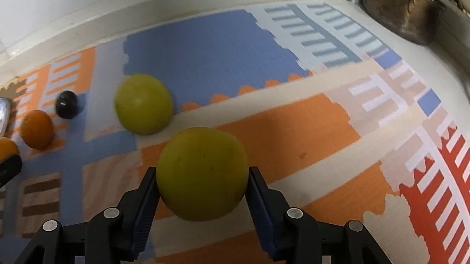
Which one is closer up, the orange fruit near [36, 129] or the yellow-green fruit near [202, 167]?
yellow-green fruit
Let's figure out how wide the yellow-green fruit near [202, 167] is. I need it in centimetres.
4.3
